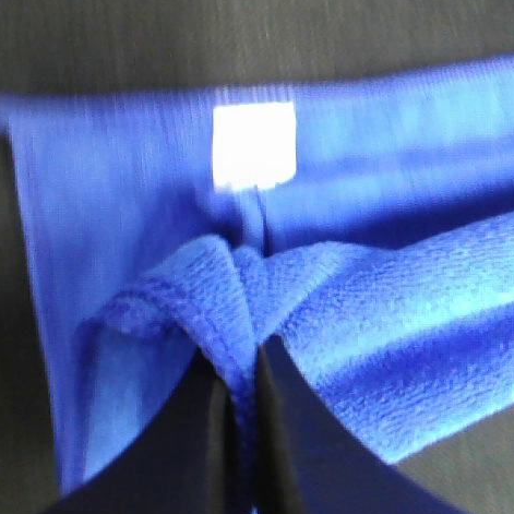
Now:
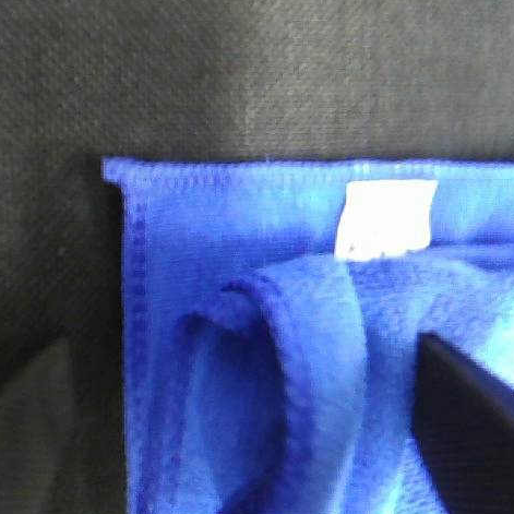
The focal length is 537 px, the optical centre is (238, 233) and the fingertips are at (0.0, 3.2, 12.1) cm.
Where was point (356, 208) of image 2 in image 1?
[225, 135]
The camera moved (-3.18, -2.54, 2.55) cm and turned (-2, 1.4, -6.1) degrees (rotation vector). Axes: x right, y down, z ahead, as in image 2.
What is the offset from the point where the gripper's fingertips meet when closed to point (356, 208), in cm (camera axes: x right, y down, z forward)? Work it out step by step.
Same point in image 1: (225, 135)
Lens distortion: small
Without the rotation = (225, 135) rotated by (2, -1.4, 6.1) degrees = (223, 114)
Shift in x = 223 - 356 = -133 px
Pixels from centre = 223 - 238 = -15 px
Depth = (focal length × move right - pixels from centre × move ahead) / shift = (537 × (-3.18) - (-15) × 2.55) / (-133) = (-1707.66 - (-38.25)) / (-133) = -1669.41 / (-133) = 12.6 cm
Right of the camera = (x - centre x) × depth / focal length = (356 - 238) × 12.6 / 537 = 2.8 cm
Down from the camera = (y - centre y) × depth / focal length = (208 - 233) × 12.6 / 537 = -0.6 cm
From the fingertips = (right, down, depth) - fingertips = (2.8, -0.6, 12.6) - (0.0, 3.2, 12.1) = (2.8, -3.8, 0.5) cm
Between the fingers? no
